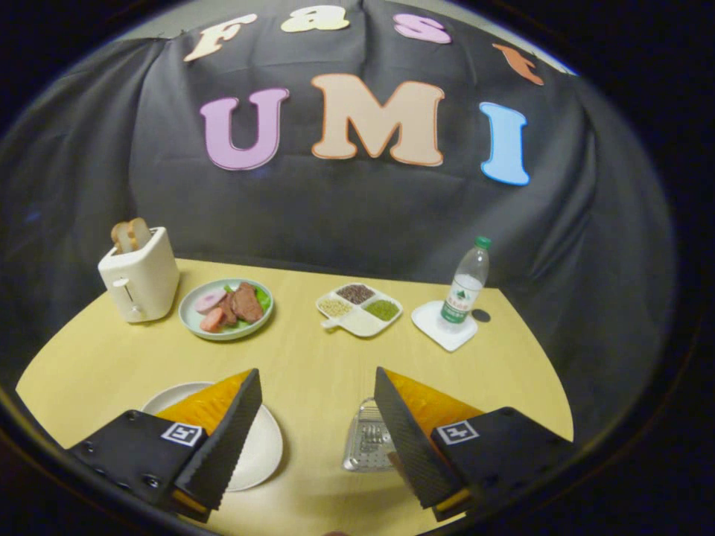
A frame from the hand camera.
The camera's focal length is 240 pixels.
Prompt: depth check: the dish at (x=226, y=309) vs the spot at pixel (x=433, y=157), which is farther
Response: spot at pixel (x=433, y=157)

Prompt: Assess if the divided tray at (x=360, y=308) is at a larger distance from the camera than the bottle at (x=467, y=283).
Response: yes

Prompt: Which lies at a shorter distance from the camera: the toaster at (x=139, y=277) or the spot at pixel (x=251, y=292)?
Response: toaster at (x=139, y=277)

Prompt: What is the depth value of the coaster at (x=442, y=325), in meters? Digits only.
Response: 0.474

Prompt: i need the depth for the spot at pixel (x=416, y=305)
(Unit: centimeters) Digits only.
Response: 57.4

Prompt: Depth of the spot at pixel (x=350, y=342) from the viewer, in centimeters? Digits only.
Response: 43.9

